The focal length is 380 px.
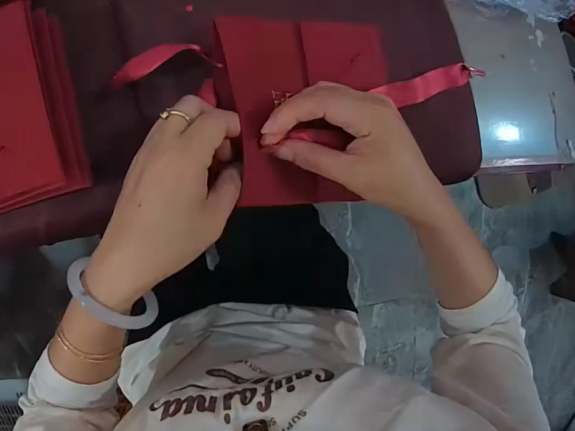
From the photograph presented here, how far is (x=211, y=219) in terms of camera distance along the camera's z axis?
0.223m

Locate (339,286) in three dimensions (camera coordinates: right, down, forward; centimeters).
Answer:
(8.8, 11.1, 60.8)

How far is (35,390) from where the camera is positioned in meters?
0.244

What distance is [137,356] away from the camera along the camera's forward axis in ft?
1.431

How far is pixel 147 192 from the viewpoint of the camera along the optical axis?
7.72 inches

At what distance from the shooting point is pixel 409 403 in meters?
0.234

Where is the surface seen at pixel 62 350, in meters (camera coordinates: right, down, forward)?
(-0.164, 0.100, 0.230)

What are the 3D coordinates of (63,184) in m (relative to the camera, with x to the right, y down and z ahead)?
(-0.138, -0.024, 0.207)

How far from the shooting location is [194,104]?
8.93 inches

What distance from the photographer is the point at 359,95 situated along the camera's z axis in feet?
0.740

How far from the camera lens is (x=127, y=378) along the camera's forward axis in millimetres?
435

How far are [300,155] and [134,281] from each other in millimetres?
134

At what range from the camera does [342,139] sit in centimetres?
25.0
